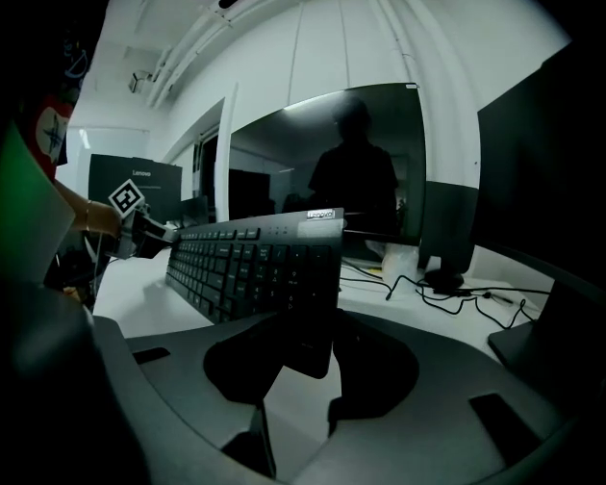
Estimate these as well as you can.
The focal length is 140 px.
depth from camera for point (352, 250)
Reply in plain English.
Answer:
From where the picture was taken, point (352, 250) is about 16.7 in away.
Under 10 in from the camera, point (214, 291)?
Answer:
yes
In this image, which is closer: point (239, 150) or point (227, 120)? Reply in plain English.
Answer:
Between point (239, 150) and point (227, 120), the lens is nearest to point (239, 150).
